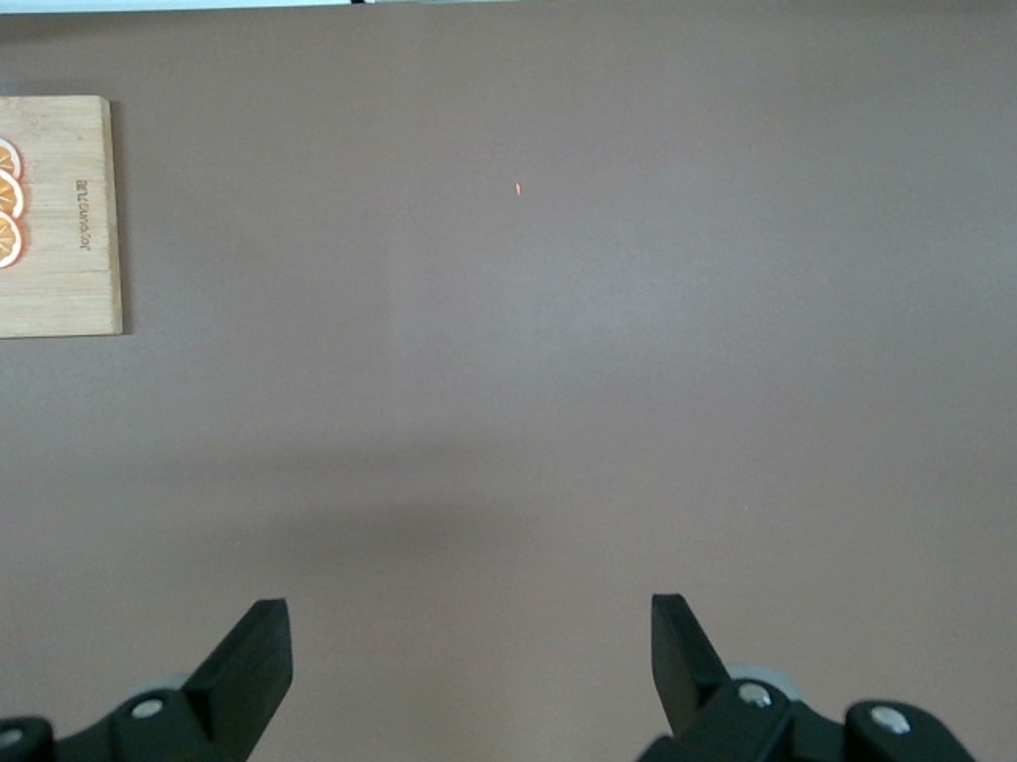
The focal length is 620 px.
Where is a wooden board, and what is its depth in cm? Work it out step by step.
Location: (59, 221)
Opposite edges: (61, 96), (61, 335)
Span in the image = 335 - 96 = 239 px
True span: about 23.9 cm
Distance = focal length * true span / span in the image = 620 * 23.9 / 239 = 62.0 cm
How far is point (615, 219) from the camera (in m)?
0.634
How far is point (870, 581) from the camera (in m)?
0.658
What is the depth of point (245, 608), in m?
0.651
